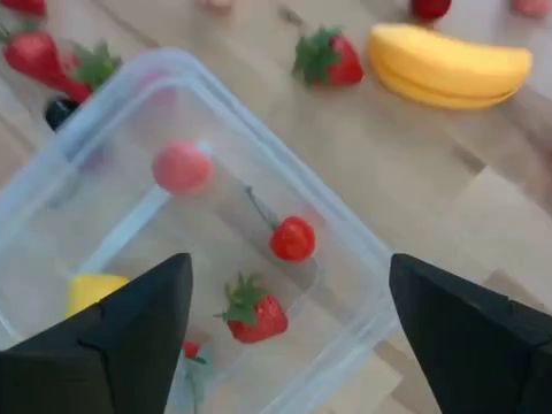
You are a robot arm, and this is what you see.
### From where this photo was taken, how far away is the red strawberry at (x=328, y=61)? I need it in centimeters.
Somewhere near 20.8 cm.

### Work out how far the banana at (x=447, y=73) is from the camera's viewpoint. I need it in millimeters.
I'd estimate 203 mm.

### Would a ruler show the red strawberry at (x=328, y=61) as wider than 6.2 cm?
no

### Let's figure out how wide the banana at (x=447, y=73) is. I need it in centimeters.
About 3.7 cm across.

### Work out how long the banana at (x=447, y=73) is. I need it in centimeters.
Around 8.5 cm, longest side.

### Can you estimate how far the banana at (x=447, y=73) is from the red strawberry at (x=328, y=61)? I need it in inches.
Approximately 2.6 in.

